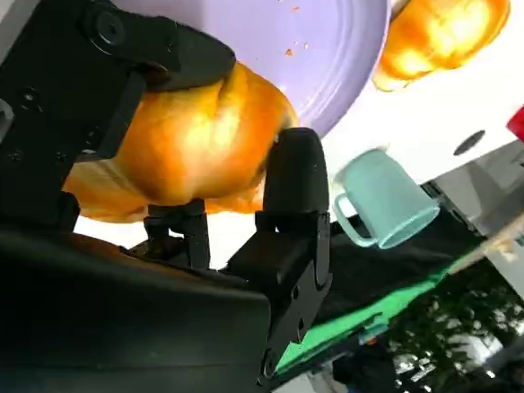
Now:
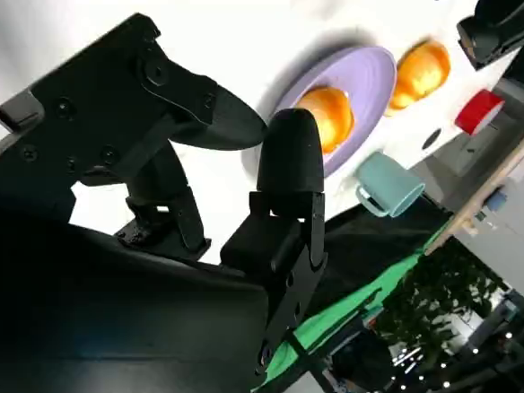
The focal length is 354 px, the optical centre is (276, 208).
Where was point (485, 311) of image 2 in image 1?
[509, 339]
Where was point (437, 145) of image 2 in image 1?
[479, 152]
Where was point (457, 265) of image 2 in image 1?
[486, 285]
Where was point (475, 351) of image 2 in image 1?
[491, 375]
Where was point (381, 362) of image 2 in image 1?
[382, 375]
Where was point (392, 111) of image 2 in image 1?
[390, 81]
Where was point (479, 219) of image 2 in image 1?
[520, 244]
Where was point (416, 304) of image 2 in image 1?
[433, 319]
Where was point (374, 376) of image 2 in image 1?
[374, 384]
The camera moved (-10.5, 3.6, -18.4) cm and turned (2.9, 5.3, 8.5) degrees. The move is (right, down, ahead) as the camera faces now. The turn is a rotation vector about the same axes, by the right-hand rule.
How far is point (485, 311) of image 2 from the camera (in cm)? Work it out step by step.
Match in image 1: (509, 339)
Lens distortion: small
Without the rotation = (509, 339) rotated by (-2.9, -5.3, -8.5) degrees = (485, 319)
Shift in y = 319 - 311 = 8 px, too small to triangulate
Depth by eye ~ 395.6 cm
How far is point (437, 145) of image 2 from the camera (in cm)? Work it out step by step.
Match in image 1: (479, 152)
Lens distortion: small
Without the rotation = (479, 152) rotated by (-2.9, -5.3, -8.5) degrees = (428, 147)
Shift in x = 428 - 437 = -9 px, too small to triangulate
Depth by eye ~ 84.7 cm
